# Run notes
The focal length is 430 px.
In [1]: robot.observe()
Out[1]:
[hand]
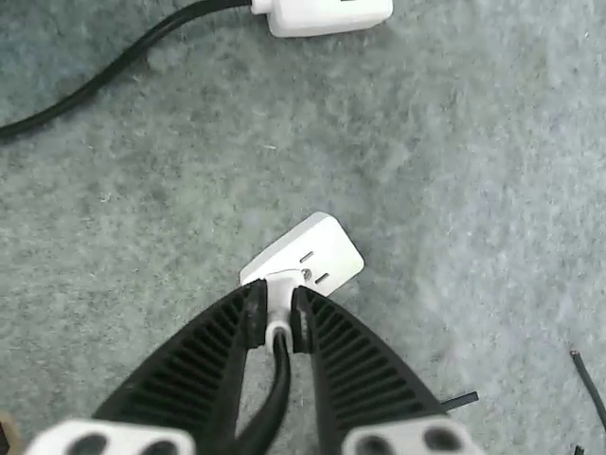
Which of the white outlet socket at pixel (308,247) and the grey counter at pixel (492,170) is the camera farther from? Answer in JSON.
{"answer": "grey counter"}
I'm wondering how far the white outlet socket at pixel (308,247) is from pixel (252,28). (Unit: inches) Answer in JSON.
{"answer_in": 3.7}
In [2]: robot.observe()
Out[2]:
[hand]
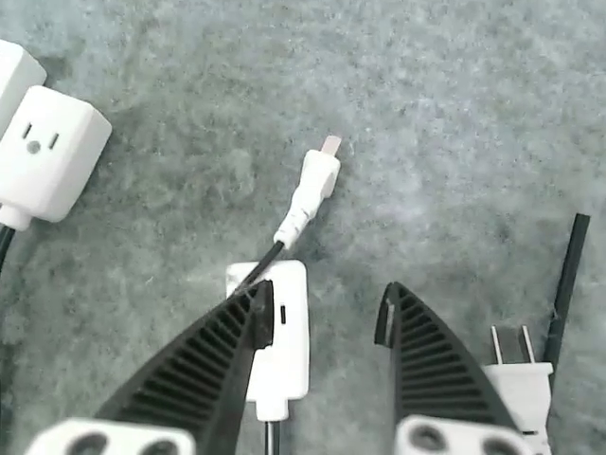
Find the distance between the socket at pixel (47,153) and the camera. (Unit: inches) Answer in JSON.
{"answer_in": 6.8}
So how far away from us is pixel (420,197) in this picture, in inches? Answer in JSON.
{"answer_in": 7.3}
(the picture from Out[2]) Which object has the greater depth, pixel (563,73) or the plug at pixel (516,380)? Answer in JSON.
{"answer": "pixel (563,73)"}
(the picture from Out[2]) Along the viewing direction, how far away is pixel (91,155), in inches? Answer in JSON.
{"answer_in": 7.2}
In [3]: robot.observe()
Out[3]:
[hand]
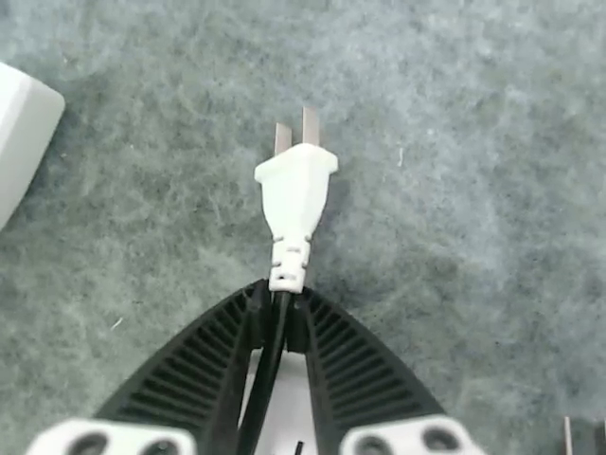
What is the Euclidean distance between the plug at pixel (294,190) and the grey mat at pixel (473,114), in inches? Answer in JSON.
{"answer_in": 2.6}
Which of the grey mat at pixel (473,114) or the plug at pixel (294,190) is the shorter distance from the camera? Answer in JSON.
{"answer": "plug"}
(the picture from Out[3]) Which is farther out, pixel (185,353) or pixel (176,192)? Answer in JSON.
{"answer": "pixel (176,192)"}
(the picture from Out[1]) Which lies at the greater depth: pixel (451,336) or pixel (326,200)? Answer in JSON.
{"answer": "pixel (451,336)"}
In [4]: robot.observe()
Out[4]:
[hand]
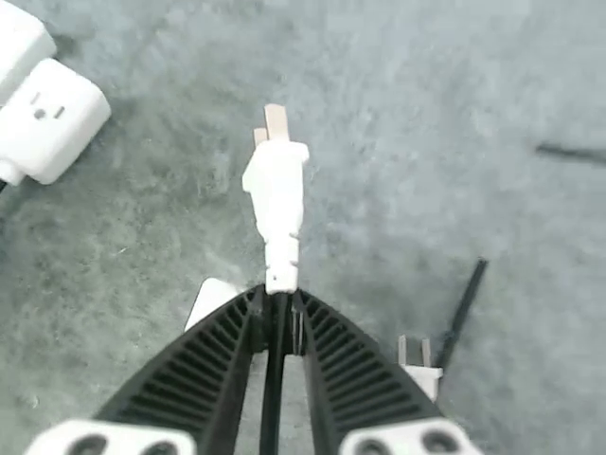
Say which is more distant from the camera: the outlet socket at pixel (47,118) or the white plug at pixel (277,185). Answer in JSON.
{"answer": "outlet socket"}
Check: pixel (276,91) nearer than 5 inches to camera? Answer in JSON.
{"answer": false}
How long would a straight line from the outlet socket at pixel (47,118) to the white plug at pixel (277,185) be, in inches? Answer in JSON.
{"answer_in": 5.1}
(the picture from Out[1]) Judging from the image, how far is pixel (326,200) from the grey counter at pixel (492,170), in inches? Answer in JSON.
{"answer_in": 3.7}
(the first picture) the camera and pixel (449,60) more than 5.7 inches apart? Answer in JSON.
{"answer": true}
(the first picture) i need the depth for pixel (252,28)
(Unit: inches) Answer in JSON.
{"answer_in": 7.0}
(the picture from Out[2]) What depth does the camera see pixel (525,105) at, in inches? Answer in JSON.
{"answer_in": 7.7}
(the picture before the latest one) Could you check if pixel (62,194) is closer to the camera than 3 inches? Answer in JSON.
{"answer": false}
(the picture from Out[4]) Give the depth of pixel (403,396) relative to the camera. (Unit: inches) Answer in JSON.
{"answer_in": 3.5}
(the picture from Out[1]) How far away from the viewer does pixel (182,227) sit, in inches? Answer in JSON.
{"answer_in": 7.1}
